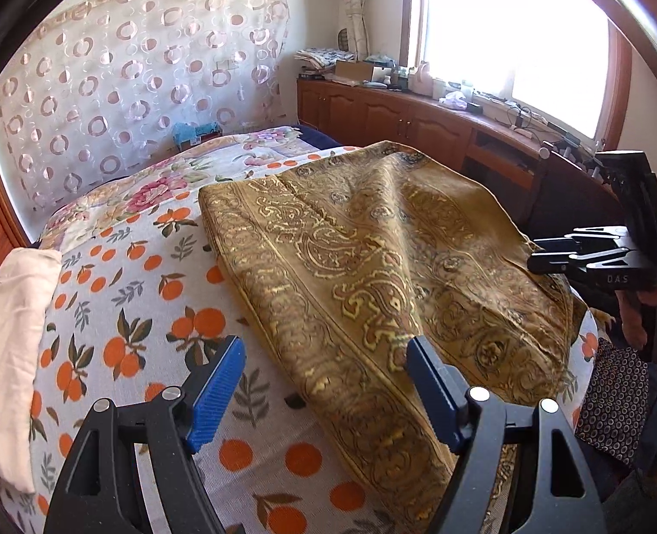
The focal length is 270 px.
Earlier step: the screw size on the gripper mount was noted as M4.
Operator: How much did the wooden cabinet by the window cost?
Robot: Can't tell from the photo
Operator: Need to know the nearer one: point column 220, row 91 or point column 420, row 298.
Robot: Point column 420, row 298.
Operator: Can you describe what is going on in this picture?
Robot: A shiny gold patterned cloth is spread over bedding printed with oranges and leaves, with black gripper jaws reaching in from the bottom edge. Another black gripper device is held by a hand on the right. Behind them, a wooden cabinet with assorted items on top stands beneath a bright window.
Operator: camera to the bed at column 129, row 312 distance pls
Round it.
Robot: About 17 cm.
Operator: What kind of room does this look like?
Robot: A bedroom
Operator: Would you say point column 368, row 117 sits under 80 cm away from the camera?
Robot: No.
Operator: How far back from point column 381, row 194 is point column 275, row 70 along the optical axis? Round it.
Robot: About 134 cm.
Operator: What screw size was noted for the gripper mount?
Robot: M4
